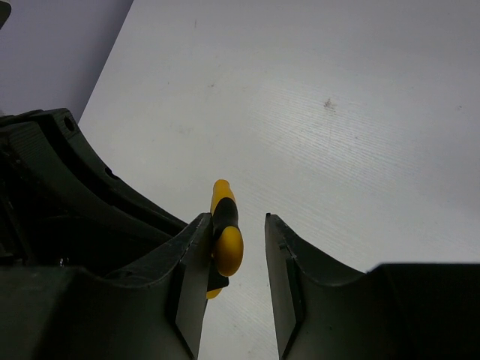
Query: Give the horizontal offset in the image from the fingertips to the yellow-black T-handle driver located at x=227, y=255. Measure in cm.
Result: 0.4 cm left
